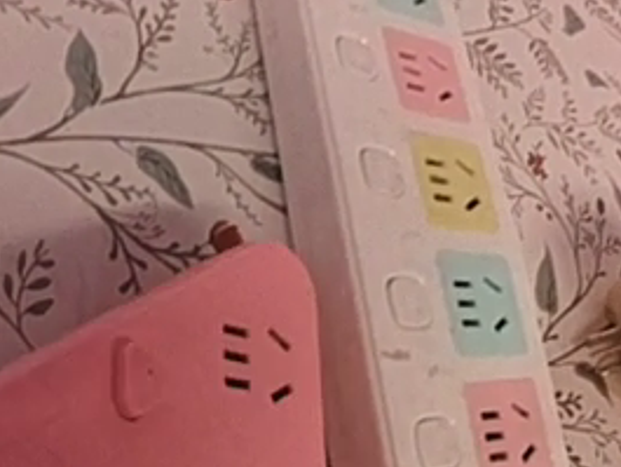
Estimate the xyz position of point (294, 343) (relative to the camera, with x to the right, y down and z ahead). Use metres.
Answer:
(-0.004, 0.027, 0.197)

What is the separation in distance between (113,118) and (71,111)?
0.013 m

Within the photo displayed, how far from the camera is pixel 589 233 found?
1.167 ft

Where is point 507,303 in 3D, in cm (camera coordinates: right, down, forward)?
(6.4, 2.3, 25.3)

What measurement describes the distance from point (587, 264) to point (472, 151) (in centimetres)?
10.7

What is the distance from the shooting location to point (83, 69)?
0.231 metres

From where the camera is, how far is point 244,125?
10.19 inches

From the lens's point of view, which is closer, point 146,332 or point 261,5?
point 146,332

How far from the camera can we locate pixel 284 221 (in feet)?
0.830

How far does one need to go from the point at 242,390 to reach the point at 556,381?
16.8 centimetres

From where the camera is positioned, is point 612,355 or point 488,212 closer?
point 488,212

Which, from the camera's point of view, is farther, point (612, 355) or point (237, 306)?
point (612, 355)

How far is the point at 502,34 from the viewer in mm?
379

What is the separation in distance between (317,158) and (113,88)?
65mm

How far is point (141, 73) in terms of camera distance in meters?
0.243

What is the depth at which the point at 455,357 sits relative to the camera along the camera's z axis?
0.230 meters

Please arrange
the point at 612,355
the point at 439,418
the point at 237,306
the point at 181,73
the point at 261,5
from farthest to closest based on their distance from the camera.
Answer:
the point at 612,355
the point at 261,5
the point at 181,73
the point at 439,418
the point at 237,306

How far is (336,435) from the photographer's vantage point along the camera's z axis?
219mm

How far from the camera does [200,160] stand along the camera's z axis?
0.796 ft

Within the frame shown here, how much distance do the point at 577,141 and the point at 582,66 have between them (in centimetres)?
6.2

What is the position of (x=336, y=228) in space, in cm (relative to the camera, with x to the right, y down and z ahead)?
(0.7, -0.1, 22.9)

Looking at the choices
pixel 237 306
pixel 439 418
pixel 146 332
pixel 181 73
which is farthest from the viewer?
pixel 181 73

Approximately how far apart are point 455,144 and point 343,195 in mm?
60
